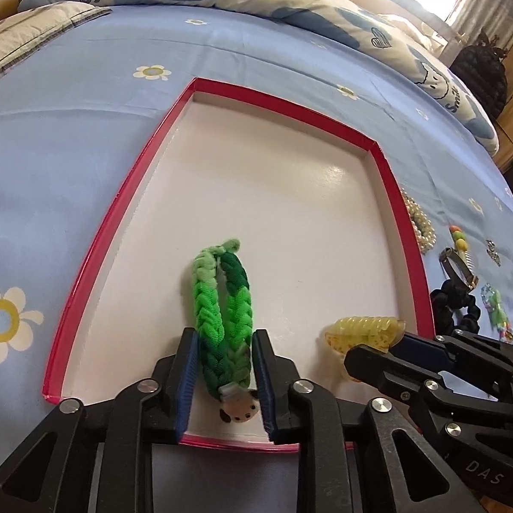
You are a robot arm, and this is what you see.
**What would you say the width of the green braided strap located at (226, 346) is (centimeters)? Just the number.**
2.7

